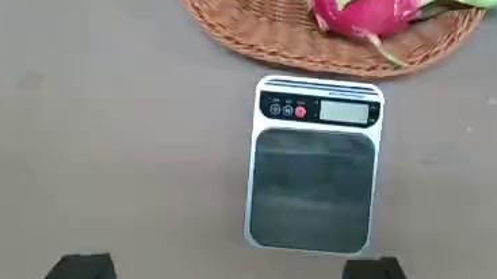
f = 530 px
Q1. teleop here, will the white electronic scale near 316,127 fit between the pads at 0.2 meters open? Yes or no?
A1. Yes

